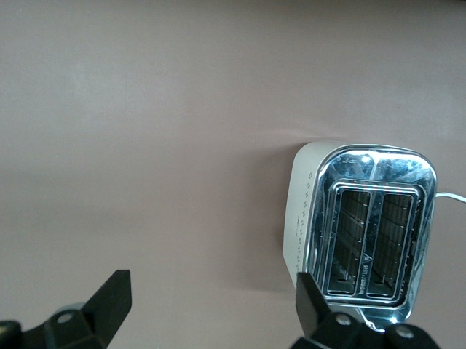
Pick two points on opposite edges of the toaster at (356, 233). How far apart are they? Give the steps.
True size ≈ 19.9 cm
Endpoints: (285, 221), (426, 245)
Apparent size = √((426 - 285)² + (245 - 221)²) = 143 px
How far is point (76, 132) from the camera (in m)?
0.512
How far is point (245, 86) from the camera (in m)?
0.498
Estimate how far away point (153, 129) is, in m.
0.510
